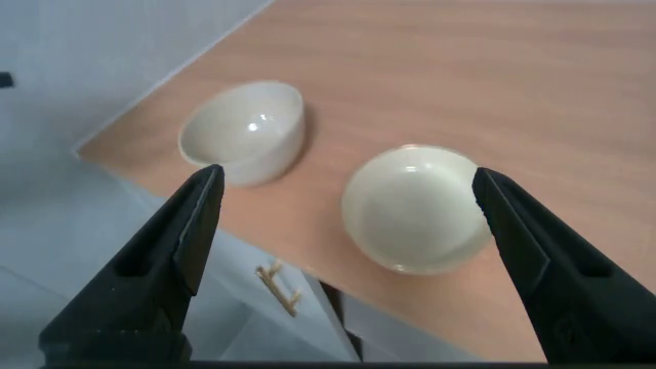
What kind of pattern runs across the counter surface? a faint wood grain
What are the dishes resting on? a light wood-look countertop
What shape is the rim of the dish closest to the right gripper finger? round
What is the depth value of the deep white ceramic bowl at x=244, y=128? Answer in millimetres. Just the number. 462
How far away does the shallow cream ceramic bowl at x=415, y=208 sit from the point where this was shot? Answer in millimetres. Just the number. 347
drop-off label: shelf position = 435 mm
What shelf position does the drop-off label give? 435 mm
